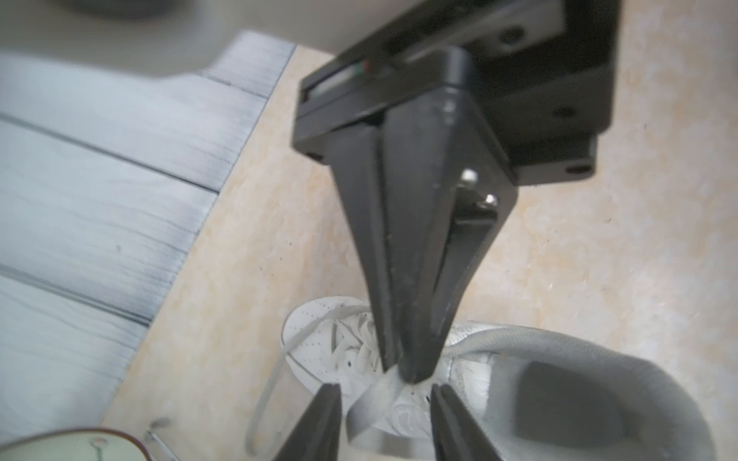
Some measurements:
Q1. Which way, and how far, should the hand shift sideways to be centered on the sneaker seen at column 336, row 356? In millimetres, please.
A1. 32 millimeters to the left

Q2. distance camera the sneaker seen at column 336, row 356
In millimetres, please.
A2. 200 millimeters

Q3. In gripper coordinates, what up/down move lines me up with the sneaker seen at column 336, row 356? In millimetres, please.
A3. 75 millimeters down

